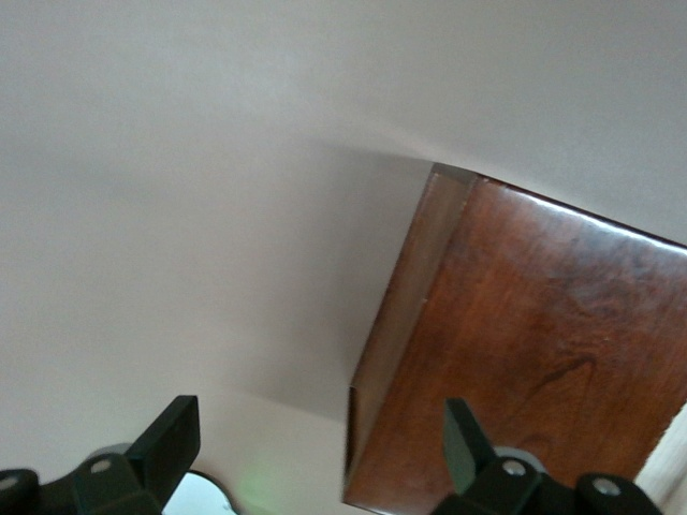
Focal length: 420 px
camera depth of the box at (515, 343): 0.363 metres.
